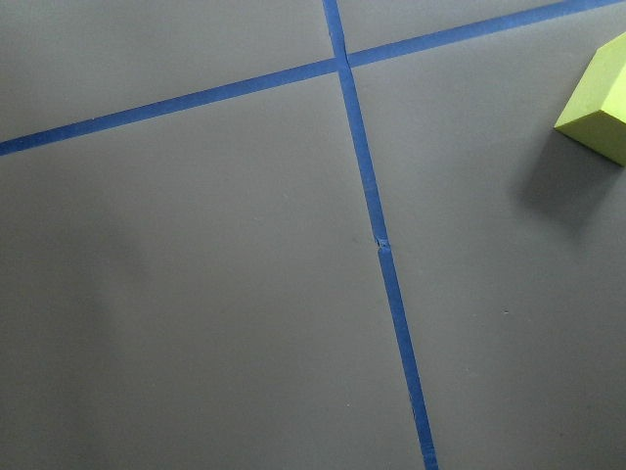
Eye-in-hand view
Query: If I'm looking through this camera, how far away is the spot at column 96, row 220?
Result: 346 mm
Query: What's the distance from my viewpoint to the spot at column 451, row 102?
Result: 326 mm
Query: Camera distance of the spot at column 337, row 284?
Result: 340 mm
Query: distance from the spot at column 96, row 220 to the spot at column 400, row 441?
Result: 285 mm
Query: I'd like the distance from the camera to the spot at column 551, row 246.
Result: 330 mm
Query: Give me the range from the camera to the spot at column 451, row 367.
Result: 340 mm
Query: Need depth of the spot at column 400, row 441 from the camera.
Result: 346 mm
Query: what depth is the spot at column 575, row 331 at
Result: 333 mm
